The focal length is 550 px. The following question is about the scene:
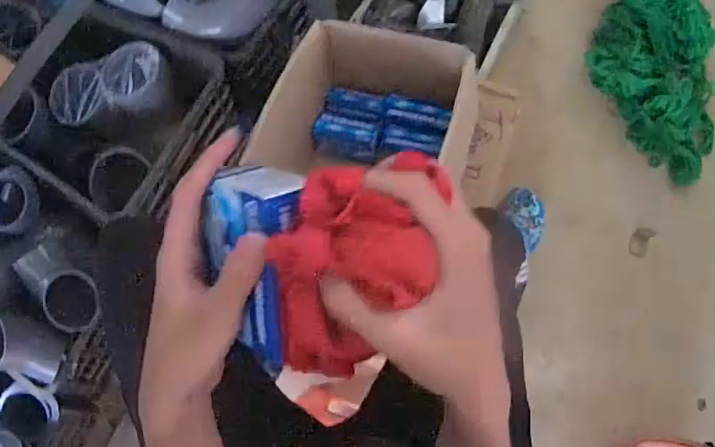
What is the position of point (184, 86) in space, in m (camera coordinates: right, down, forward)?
(-0.308, -0.243, 0.928)

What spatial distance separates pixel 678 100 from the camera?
1.17 metres

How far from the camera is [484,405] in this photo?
288 mm

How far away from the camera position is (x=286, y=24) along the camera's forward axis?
0.99 metres

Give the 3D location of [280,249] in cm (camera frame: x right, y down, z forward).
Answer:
(-3.8, 1.3, 27.0)

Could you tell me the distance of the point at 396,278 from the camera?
0.26 metres

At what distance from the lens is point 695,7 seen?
124.9 cm

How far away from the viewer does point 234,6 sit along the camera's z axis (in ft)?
3.13

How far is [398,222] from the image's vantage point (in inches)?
10.65

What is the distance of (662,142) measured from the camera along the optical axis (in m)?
1.19

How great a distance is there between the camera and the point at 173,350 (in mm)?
296

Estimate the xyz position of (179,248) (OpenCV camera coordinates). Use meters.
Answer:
(-0.099, 0.015, 0.297)
